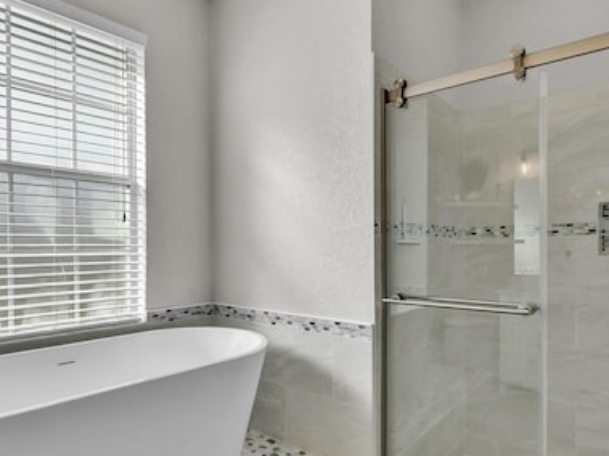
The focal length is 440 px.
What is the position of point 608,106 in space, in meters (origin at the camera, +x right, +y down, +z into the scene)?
(1.41, -0.56, 2.14)

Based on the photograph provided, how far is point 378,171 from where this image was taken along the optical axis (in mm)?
2081

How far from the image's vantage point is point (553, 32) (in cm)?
256

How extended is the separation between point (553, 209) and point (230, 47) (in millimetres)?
2007

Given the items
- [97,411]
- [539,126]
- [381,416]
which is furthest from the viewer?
[381,416]

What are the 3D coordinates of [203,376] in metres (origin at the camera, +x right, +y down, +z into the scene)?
(-0.38, 0.56, 1.64)

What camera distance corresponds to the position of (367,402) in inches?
79.4

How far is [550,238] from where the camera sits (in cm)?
230

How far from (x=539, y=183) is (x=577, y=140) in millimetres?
746

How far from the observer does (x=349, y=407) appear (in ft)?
6.79

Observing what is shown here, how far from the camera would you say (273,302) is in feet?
7.95

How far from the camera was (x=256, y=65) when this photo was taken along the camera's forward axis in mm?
2561

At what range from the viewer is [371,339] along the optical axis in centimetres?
202

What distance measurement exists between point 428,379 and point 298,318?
70 centimetres

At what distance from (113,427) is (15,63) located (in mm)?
1665

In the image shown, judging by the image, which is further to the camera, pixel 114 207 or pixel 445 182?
pixel 114 207

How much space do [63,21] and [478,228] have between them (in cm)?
214

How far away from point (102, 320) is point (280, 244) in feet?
3.29

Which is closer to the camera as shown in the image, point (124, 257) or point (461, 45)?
point (124, 257)

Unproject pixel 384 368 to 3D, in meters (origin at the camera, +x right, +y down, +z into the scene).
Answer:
(0.38, 0.66, 2.07)

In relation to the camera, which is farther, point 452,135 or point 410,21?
point 410,21

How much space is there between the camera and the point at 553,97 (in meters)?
2.26

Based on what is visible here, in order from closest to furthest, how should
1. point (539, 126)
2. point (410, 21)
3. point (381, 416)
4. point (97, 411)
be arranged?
point (97, 411) < point (539, 126) < point (381, 416) < point (410, 21)
